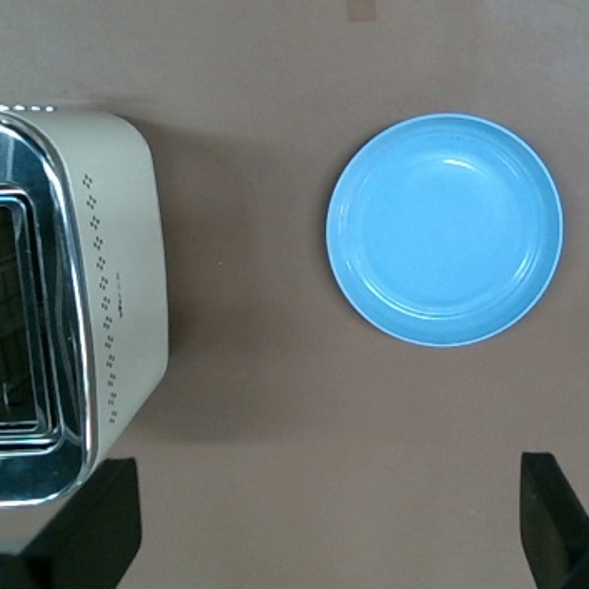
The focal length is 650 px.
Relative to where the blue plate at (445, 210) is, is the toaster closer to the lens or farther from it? Closer.
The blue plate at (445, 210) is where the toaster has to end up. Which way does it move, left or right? Right.
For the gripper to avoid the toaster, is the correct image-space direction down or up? Down.
